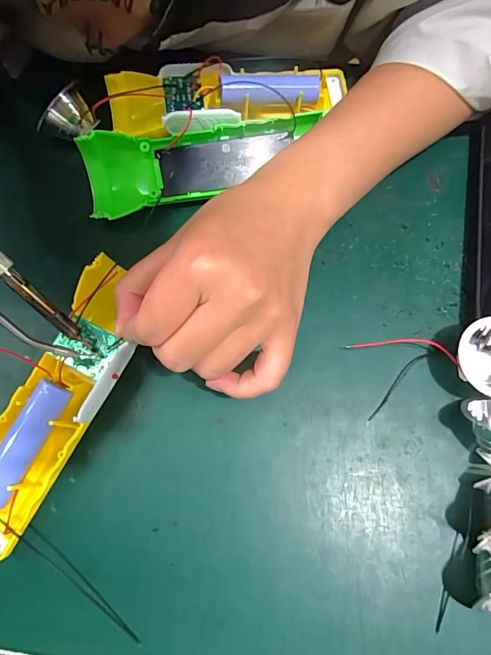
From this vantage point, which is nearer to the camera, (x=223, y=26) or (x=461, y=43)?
(x=461, y=43)

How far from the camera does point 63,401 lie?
8.70 inches

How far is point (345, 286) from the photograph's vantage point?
26.6cm

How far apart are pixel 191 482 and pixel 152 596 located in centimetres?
5.8

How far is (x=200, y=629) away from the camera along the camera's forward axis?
21.3 cm

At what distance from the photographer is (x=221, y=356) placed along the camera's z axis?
7.59 inches

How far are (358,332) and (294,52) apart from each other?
21.4 centimetres

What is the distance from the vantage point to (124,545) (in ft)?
0.735

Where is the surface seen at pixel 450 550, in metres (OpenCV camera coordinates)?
(0.109, 0.119, 0.223)

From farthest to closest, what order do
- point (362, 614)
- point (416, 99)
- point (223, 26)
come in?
point (223, 26) → point (416, 99) → point (362, 614)

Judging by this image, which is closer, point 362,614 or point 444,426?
point 362,614

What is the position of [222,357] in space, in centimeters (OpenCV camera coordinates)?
(-1.1, 1.4, 19.3)

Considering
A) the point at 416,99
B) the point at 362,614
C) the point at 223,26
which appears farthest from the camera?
the point at 223,26

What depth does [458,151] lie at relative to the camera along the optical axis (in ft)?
0.970

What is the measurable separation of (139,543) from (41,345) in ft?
0.385

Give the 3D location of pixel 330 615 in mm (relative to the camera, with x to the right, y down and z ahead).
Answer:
(44, 148, 215)

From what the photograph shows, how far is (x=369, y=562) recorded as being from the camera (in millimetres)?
222

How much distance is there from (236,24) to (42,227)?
180 mm

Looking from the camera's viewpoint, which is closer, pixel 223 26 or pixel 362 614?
pixel 362 614

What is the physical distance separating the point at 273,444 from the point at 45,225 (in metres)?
0.206

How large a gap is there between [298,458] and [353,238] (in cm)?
14.4

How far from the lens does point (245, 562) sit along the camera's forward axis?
223mm

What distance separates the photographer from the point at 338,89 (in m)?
0.298
